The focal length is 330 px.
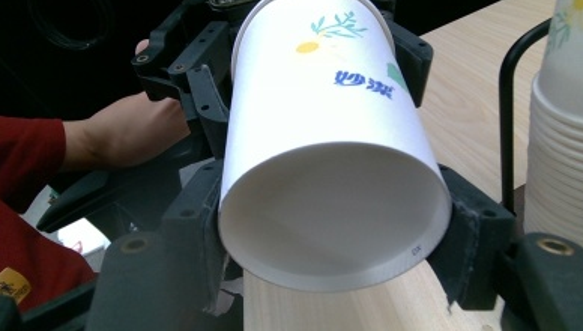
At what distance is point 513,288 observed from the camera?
64 millimetres

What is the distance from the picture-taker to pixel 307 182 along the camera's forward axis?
61mm

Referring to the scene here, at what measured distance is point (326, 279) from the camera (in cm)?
8.0

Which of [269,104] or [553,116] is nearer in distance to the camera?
[269,104]

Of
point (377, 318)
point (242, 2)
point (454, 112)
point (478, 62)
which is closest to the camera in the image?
point (242, 2)

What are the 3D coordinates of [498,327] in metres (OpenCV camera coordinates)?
(0.114, 0.089, 0.180)

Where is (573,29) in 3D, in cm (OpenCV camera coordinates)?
(10.1, -4.9, 11.6)

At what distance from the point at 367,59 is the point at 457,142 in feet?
0.867

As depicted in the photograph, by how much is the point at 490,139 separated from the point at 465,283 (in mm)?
260

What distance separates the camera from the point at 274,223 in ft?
0.222

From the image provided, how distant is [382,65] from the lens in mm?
73

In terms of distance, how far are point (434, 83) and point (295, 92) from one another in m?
0.369

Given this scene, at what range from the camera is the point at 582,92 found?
12.1 cm

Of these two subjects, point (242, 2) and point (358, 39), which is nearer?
point (358, 39)

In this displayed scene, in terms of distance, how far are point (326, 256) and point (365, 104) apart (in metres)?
0.036

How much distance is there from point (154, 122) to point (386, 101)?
0.364 meters

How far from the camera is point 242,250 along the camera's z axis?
0.072 m

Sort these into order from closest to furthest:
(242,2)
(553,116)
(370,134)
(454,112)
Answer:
(370,134) < (553,116) < (242,2) < (454,112)

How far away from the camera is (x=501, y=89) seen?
0.535 ft

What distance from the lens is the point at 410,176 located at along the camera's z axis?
61 millimetres

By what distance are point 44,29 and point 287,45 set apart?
1.219 metres

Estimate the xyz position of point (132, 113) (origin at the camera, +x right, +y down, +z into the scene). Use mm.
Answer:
(-187, -61, 385)
